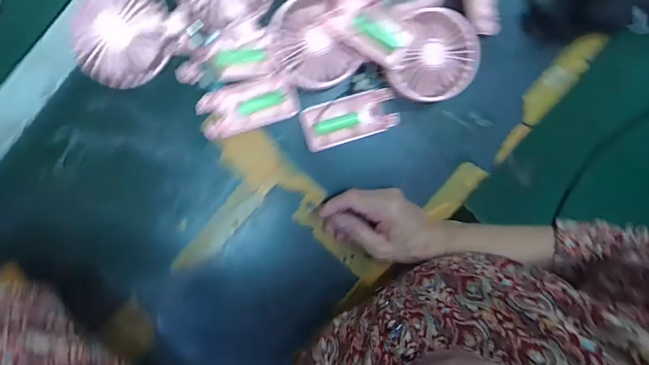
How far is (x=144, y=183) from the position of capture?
426 mm

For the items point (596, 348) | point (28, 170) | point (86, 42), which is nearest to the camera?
point (596, 348)

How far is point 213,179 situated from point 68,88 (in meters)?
0.167

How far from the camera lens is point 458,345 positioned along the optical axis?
279 millimetres

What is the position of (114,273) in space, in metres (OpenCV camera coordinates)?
(-0.227, 0.098, 0.432)

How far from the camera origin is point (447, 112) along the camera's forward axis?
17.51 inches

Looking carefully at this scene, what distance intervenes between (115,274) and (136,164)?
122 millimetres

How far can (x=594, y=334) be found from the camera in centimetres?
22.9

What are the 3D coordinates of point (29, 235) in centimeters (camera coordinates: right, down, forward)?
(-30.1, 5.4, 40.7)

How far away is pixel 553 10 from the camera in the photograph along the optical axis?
416 millimetres

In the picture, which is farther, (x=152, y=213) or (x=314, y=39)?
(x=152, y=213)

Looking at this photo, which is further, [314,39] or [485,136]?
[485,136]

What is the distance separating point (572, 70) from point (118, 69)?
0.468m

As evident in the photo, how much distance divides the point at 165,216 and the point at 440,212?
30.2 cm

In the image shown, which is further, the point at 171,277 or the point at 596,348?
the point at 171,277

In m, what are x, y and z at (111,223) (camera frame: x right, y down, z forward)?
(-0.229, 0.044, 0.430)

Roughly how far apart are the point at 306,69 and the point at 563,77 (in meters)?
0.287

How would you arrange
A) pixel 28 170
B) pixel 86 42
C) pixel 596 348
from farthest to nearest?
pixel 28 170 → pixel 86 42 → pixel 596 348

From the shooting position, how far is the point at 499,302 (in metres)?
0.282

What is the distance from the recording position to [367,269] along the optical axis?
1.472 feet

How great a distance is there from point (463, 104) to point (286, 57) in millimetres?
204

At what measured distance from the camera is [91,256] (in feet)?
1.405

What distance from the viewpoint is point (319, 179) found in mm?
434
